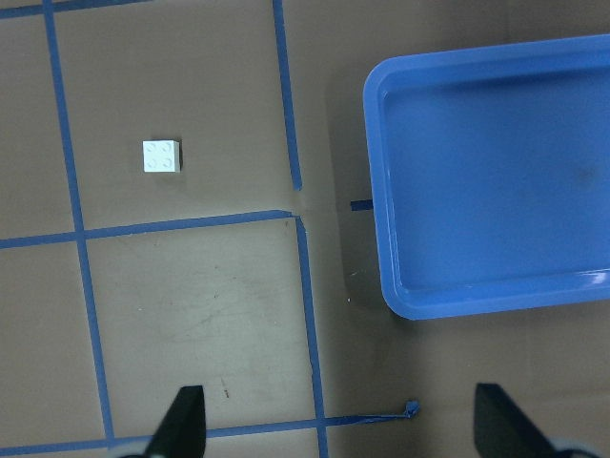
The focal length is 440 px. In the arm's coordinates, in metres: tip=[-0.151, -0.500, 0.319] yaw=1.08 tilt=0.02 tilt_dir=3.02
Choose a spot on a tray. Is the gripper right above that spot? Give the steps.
Tray: pixel (488, 138)
Spot straight below the gripper: (321, 257)
Offset right in the image ≈ 0.179 m
Offset up in the image ≈ 0.128 m
Image right, in the arm's axes = (cos(yaw), sin(yaw)) = (cos(1.08), sin(1.08)) = (0.471, 0.882)
Image up, in the arm's axes = (-sin(yaw), cos(yaw)) = (-0.882, 0.471)
Move = offset right * image right + offset up * image up = 0.179 * (0.471, 0.882) + 0.128 * (-0.882, 0.471) = (-0.029, 0.218) m
Target = tip + move = (-0.151, -0.500) + (-0.029, 0.218) = (-0.180, -0.282) m
Distance to move = sqrt((-0.029)^2 + 0.218^2) = 0.220 m
Lined up (within 0.02 m)? 0.220 >= 0.02, so no
